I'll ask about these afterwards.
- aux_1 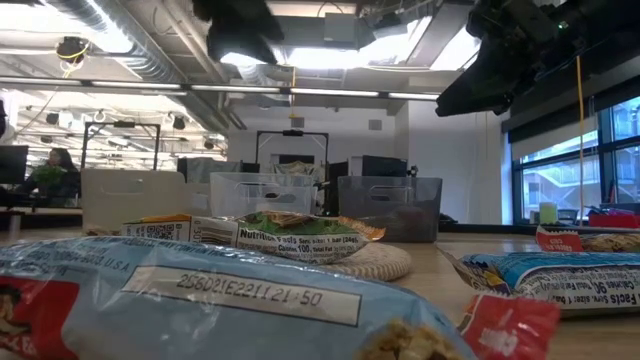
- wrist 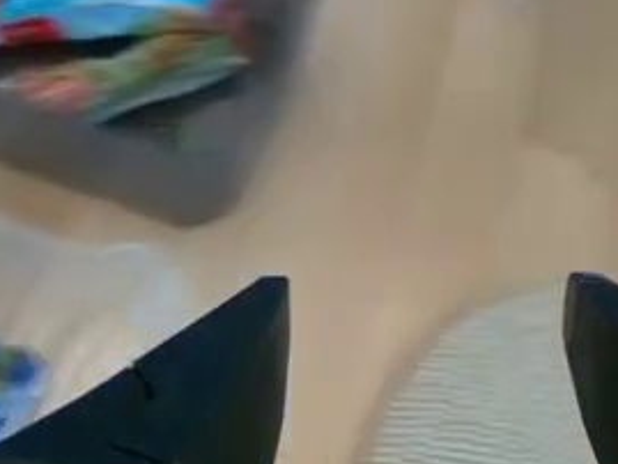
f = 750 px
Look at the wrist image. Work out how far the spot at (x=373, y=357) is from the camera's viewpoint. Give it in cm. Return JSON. {"estimate_cm": 32.3}
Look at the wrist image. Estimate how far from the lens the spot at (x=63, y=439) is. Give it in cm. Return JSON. {"estimate_cm": 6.4}
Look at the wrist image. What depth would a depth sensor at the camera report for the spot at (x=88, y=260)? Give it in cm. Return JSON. {"estimate_cm": 32.8}
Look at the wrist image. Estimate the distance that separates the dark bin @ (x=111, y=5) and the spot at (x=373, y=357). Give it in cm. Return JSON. {"estimate_cm": 19.8}
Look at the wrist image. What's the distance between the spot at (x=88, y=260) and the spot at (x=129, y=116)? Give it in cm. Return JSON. {"estimate_cm": 7.5}
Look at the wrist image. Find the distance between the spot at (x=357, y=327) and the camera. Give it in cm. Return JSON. {"estimate_cm": 32.8}
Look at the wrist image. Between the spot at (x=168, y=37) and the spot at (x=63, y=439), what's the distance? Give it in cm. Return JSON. {"estimate_cm": 30.0}
